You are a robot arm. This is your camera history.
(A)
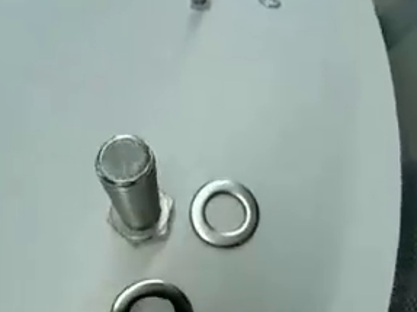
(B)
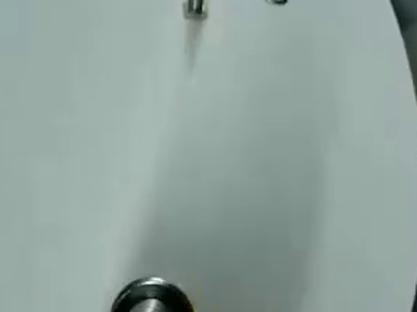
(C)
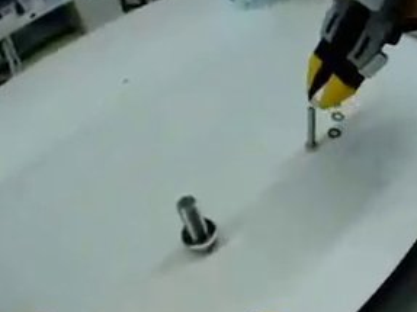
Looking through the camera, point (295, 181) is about 35.6 cm away.
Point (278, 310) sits 25.1 cm from the camera.
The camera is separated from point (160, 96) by 56.7 cm.
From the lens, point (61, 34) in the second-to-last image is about 18.6 cm away.
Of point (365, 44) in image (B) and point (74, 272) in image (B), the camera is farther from point (365, 44) in image (B).
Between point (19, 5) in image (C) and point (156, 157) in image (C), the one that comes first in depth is point (156, 157) in image (C).
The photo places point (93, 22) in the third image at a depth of 313.1 cm.
